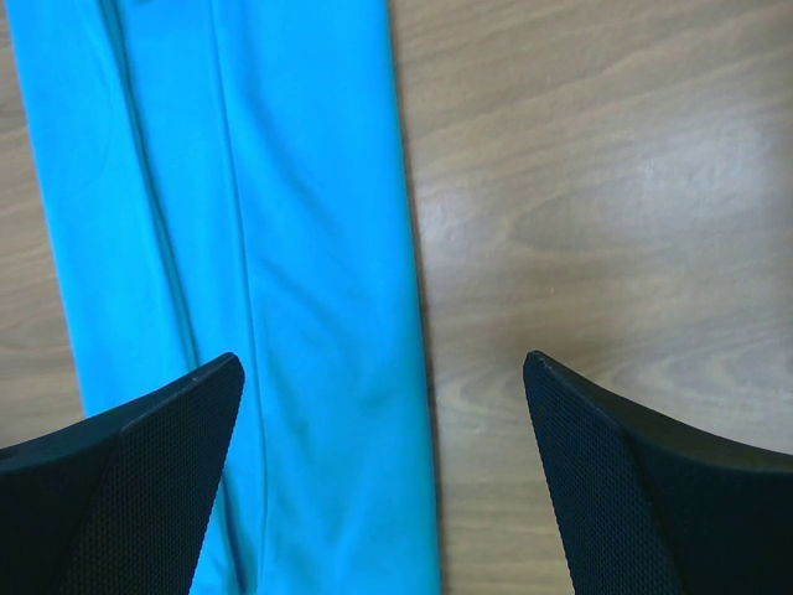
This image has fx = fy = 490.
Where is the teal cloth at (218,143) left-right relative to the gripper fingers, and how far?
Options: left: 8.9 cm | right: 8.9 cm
left: 8.9 cm
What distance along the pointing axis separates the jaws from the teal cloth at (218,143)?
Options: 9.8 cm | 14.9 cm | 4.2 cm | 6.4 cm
14.9 cm
